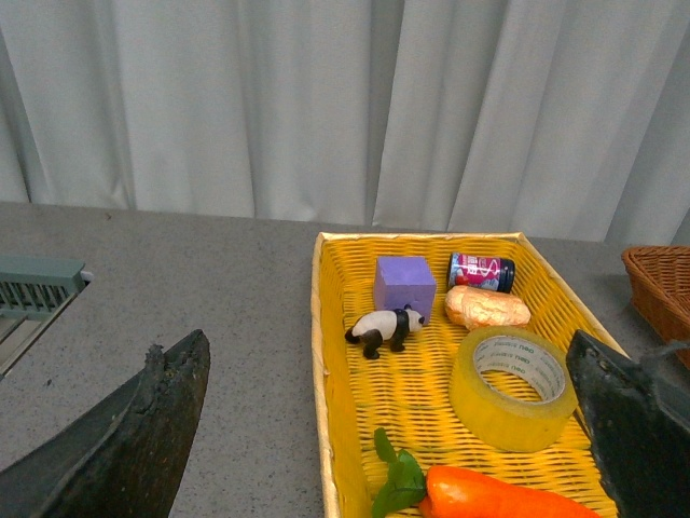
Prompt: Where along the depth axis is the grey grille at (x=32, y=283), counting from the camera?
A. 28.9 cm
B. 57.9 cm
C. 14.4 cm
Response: B.

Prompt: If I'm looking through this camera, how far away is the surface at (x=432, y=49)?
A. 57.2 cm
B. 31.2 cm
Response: A.

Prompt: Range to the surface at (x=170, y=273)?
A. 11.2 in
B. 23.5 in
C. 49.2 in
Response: B.

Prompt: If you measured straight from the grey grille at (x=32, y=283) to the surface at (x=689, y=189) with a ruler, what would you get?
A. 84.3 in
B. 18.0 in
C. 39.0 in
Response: C.

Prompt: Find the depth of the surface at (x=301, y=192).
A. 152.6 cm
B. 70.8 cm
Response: B.

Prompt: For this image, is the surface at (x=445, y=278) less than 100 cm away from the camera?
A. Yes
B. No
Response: A.

